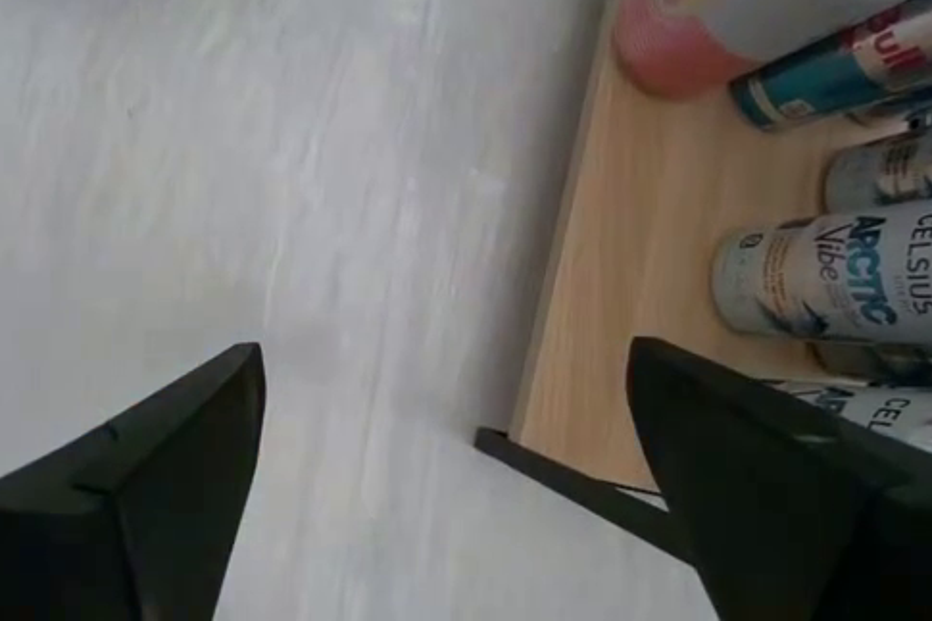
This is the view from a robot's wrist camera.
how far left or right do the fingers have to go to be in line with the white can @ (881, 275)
7 in right.

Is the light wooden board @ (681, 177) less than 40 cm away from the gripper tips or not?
Yes.

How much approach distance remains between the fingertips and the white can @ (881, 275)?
About 5 in.

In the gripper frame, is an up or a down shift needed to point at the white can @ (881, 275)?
Down.

